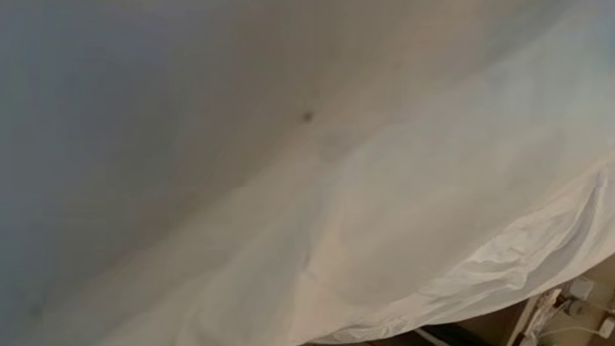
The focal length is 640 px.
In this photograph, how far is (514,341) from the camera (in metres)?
1.442

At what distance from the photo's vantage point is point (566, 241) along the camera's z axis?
0.701 m

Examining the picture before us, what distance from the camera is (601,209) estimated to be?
693 millimetres

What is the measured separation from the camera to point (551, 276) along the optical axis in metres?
0.725
